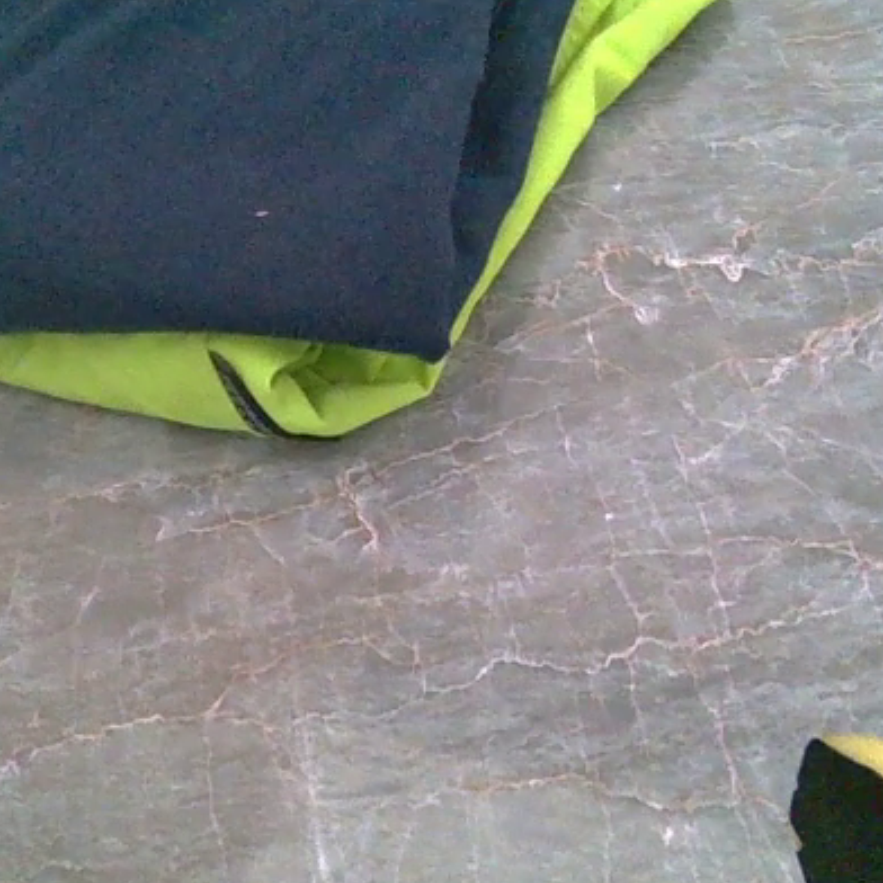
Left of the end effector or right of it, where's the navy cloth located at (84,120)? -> My answer: left.
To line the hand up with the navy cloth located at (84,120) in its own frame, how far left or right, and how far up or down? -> Move 6.3 cm left and 5.4 cm up.
